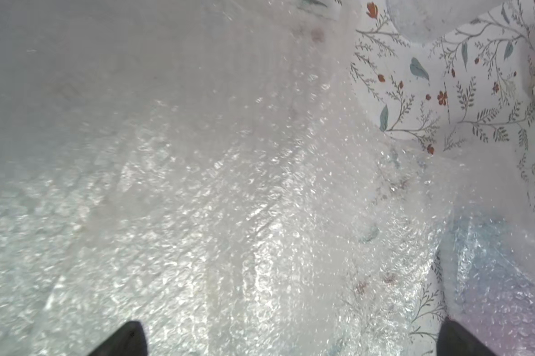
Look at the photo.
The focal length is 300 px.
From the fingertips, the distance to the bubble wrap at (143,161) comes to 6.3 inches.
